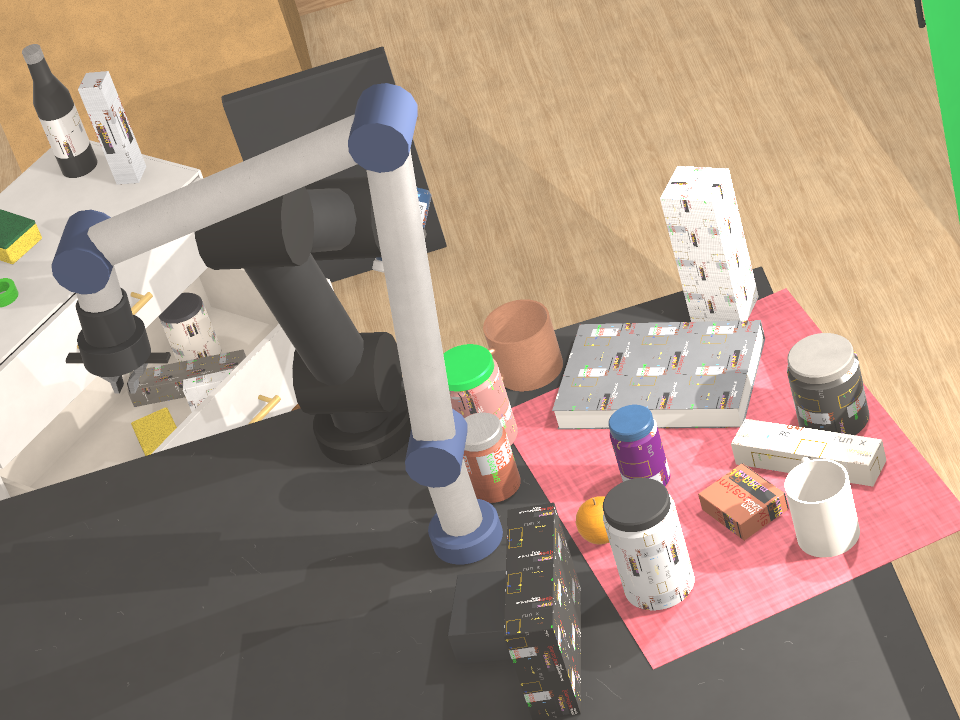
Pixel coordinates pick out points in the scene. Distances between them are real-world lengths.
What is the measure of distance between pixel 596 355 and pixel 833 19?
2.103 m

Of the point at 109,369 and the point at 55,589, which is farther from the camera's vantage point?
the point at 55,589

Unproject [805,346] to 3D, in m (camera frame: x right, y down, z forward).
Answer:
(0.406, -0.017, 3.487)

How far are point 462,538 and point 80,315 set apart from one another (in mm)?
555

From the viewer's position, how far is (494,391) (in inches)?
141.37

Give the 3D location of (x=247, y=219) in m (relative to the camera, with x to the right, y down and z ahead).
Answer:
(-0.279, -0.169, 3.354)

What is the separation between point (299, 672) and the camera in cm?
343.7

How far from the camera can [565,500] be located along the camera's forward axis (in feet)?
11.658

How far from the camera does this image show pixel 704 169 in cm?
363.6

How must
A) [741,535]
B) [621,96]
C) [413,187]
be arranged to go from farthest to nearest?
[621,96] > [741,535] > [413,187]

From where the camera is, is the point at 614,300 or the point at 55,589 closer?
the point at 55,589

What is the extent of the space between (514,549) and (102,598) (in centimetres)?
63.3

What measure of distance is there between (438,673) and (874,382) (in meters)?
1.605

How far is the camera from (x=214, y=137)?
548.3 centimetres

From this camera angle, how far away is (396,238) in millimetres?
3190

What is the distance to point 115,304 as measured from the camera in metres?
3.333

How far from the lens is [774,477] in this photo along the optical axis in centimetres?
349.3
